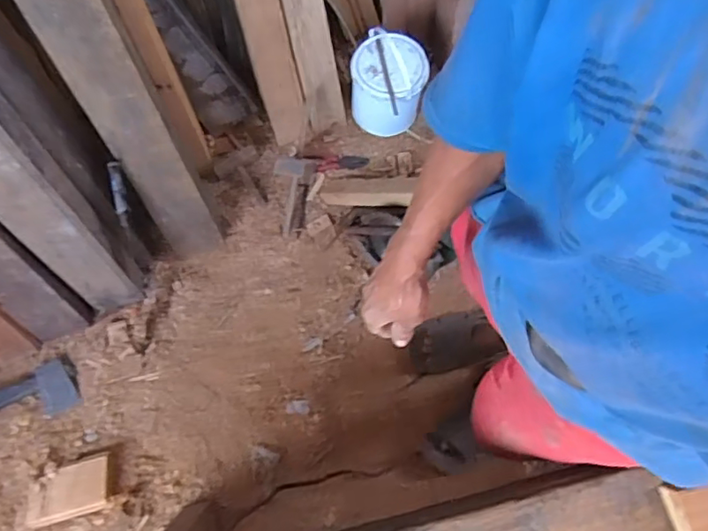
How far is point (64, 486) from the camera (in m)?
1.194
